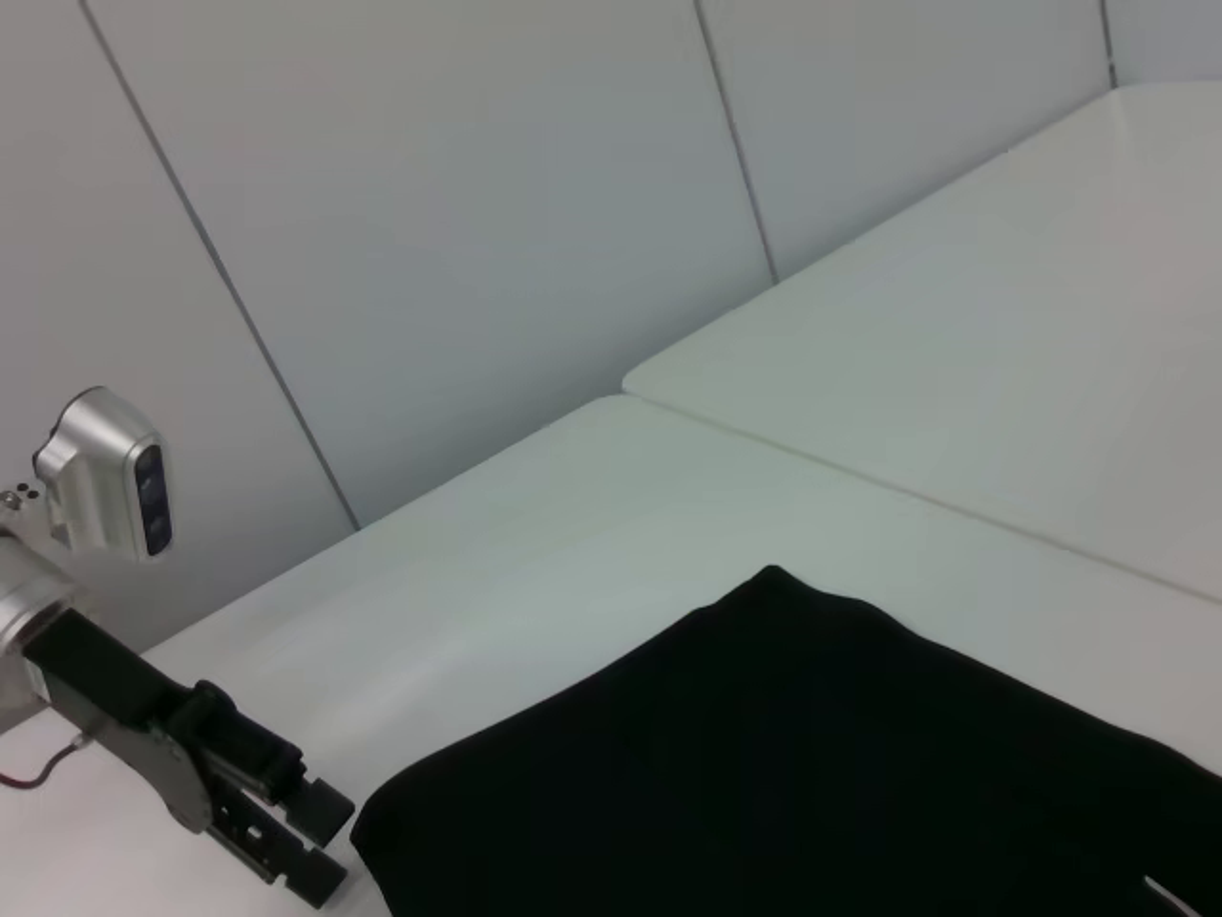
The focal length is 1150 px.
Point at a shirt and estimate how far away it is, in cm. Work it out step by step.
Position in the image: (804, 765)
Edges: (459, 742), (1156, 742)
Size in pixels = 1156 - 459 = 697 px
Actual size ≈ 29.3 cm
Distance from the camera = focal length · actual size / size in pixels = 1150 · 29.3 / 697 = 48.3 cm
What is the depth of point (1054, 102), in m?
1.02
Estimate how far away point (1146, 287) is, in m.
0.70
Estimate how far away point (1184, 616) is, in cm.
45.2
